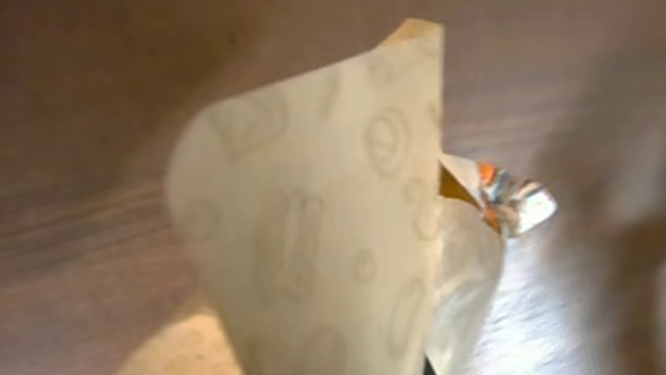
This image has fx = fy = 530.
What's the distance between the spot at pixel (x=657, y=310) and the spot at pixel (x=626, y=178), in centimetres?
12.5
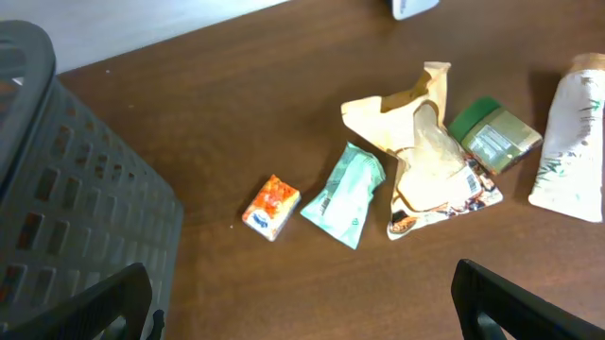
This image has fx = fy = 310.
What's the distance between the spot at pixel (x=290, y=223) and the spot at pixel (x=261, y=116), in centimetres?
19.0
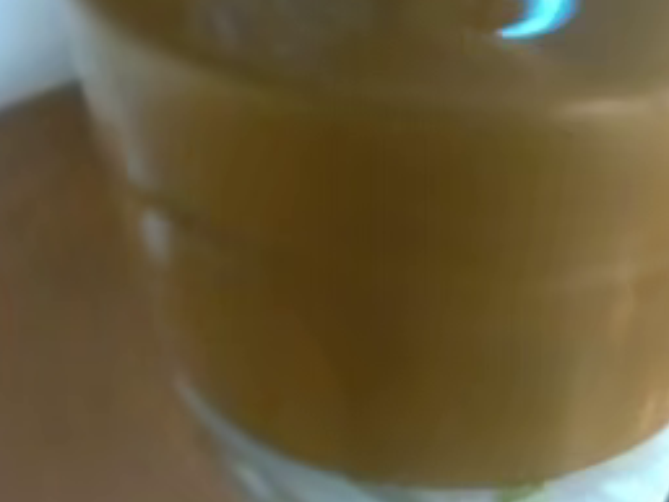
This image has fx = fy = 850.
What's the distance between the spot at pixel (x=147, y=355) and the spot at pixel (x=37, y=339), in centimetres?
8.2
